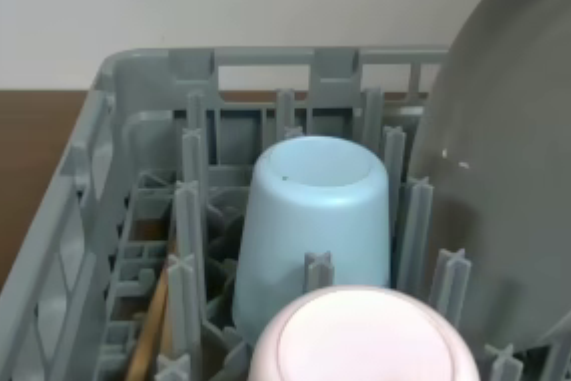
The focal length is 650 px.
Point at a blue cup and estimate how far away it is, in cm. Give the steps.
Pixel: (319, 185)
Endpoints: (243, 240), (389, 240)
Size in pixels = 389 − 243 = 146 px
True size ≈ 6.5 cm
Distance from the camera = focal length × true size / size in pixels = 650 × 6.5 / 146 = 28.9 cm
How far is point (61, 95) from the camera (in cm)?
61.7
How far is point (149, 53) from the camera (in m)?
0.421
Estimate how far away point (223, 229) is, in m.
0.404
